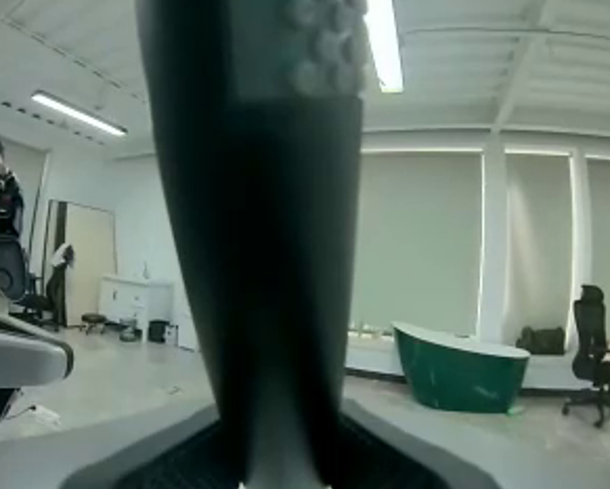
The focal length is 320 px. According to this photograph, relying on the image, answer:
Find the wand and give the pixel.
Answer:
(248,24)

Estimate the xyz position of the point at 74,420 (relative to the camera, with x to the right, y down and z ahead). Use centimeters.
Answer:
(-169.5, 132.9, 183.2)

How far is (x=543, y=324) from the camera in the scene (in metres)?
3.31

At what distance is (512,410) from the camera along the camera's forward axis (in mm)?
2748

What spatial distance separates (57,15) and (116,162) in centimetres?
384.3

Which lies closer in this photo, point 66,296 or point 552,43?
point 552,43

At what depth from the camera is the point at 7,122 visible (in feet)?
11.92

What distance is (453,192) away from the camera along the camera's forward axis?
12.749ft

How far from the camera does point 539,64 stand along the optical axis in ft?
7.99

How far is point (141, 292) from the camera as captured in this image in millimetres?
4368

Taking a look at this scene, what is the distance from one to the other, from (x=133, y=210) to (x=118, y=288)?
151.5 centimetres

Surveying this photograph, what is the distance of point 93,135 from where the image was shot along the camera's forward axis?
489.9 centimetres

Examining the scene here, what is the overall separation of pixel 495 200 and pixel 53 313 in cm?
658.5

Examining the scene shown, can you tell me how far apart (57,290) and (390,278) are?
193.87 inches

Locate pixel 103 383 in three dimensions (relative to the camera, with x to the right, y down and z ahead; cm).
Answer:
(-195.0, 137.1, 260.5)

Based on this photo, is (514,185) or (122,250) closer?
(514,185)

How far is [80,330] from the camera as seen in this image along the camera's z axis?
4.21 m

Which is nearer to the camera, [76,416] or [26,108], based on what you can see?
[76,416]
